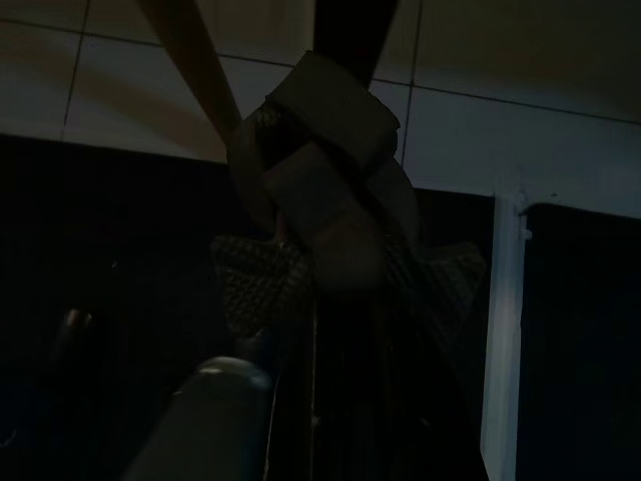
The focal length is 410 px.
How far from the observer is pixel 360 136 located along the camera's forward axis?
0.308 feet

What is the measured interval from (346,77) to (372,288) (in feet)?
0.20

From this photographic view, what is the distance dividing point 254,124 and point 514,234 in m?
0.68

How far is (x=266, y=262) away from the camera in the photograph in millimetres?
96

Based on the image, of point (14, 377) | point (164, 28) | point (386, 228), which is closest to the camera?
point (386, 228)

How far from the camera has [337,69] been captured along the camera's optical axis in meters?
0.11

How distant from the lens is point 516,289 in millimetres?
679

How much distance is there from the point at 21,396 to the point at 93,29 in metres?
0.62

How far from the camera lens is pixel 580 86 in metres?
0.79

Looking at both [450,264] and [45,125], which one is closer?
[450,264]

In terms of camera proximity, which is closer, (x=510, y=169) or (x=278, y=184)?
(x=278, y=184)

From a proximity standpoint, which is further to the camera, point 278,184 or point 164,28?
point 164,28

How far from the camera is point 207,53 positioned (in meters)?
0.38

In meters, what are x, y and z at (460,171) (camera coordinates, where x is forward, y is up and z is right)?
(0.704, 0.108, 0.241)

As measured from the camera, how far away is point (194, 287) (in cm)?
65.3

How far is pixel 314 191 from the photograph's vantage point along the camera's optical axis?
0.291 feet

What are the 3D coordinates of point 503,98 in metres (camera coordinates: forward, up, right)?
(0.743, 0.249, 0.334)

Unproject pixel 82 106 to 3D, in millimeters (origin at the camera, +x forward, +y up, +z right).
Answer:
(687, 217, -411)

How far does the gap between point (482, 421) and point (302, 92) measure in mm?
713

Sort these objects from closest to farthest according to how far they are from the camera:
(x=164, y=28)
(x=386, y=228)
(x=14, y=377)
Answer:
(x=386, y=228) < (x=164, y=28) < (x=14, y=377)

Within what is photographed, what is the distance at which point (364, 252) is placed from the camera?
3.24 inches

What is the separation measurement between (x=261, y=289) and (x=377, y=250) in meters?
0.03
